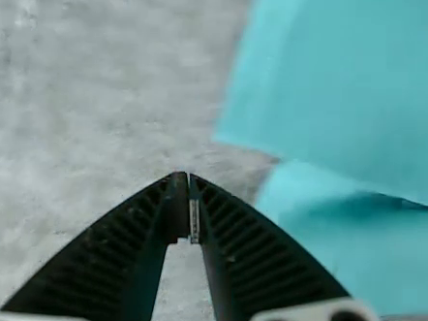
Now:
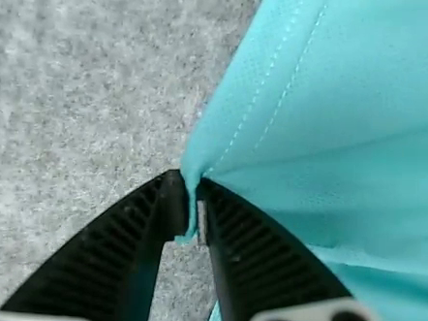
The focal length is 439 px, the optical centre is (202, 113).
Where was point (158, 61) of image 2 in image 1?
[157, 13]
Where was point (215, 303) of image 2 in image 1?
hidden
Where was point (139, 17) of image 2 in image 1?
out of view
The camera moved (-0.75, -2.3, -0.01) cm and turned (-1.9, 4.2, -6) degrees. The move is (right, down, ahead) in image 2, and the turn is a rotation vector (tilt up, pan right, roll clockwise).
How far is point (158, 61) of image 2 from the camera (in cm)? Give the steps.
In image 1: (157, 13)
Lens distortion: small
Corrected for the turn = (157, 13) rotated by (1.9, -4.2, 6) degrees = (135, -9)
Disparity in y = -9 - 61 = -70 px
Pixels from centre = -9 - 113 = -122 px
Depth = (focal length × move down - pixels from centre × move ahead) / disparity = (439 × (-2.3) - (-122) × (-0.01)) / (-70) = (-1009.7 - 1.22) / (-70) = -1010.92 / (-70) = 14.4 cm
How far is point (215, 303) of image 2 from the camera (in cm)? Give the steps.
In image 1: hidden, so can't triangulate
Depth by eye ≈ 18.0 cm
